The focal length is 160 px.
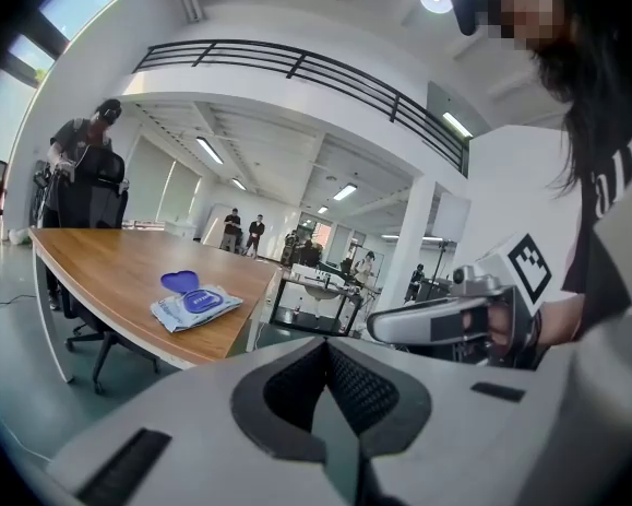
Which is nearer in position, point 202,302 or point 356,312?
point 202,302

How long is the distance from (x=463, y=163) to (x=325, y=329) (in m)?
3.530

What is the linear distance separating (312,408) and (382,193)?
396.1 centimetres

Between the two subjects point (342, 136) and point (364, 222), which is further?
point (364, 222)

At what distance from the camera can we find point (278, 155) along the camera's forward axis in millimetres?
3153

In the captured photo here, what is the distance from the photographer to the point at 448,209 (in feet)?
3.913

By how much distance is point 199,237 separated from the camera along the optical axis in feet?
14.893

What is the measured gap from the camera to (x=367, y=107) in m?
1.791

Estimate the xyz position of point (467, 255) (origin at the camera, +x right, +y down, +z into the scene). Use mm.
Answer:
(2099, 26, 1783)

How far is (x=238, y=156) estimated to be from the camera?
3.632 meters

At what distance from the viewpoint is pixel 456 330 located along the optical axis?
9.7 centimetres

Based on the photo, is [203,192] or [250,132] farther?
[203,192]

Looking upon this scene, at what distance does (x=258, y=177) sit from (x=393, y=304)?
14.919 feet

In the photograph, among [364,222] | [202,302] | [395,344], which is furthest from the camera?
[364,222]

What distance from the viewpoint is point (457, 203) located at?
1135 mm

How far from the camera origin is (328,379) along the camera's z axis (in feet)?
0.311

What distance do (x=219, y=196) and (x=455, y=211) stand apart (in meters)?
5.434

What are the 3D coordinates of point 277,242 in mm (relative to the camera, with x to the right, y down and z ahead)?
(-1104, -316, 4699)

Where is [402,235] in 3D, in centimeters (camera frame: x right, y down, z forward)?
(116.1, -23.9, 205.5)

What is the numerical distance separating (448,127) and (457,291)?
361.2 centimetres

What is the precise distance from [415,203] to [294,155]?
240.7 cm

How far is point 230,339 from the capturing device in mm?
307

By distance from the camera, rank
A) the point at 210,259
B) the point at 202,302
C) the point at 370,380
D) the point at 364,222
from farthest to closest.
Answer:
the point at 364,222 > the point at 210,259 > the point at 202,302 > the point at 370,380
